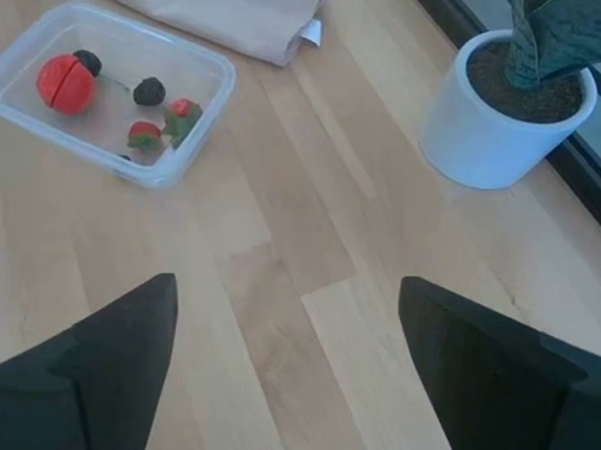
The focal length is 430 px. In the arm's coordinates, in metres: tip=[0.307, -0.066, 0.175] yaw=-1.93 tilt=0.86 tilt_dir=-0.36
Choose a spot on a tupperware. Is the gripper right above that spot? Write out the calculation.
Tupperware: pixel (106, 91)
Where the gripper would land: (270, 409)
Gap right in the picture ~ -0.138 m
Gap up in the picture ~ 0.258 m
Picture right, in the arm's axes = (cos(yaw), sin(yaw)) = (cos(-1.93), sin(-1.93)) = (-0.352, -0.936)
Picture up, in the arm's axes = (-sin(yaw), cos(yaw)) = (0.936, -0.352)
Move = gap right * picture right + gap up * picture up = -0.138 * (-0.352, -0.936) + 0.258 * (0.936, -0.352) = (0.290, 0.038) m
New position = tip + move = (0.307, -0.066) + (0.290, 0.038) = (0.597, -0.028) m
Length of the move = sqrt(0.290**2 + 0.038**2) = 0.292 m
Lined up (within 0.02 m)? 0.292 >= 0.02, so no
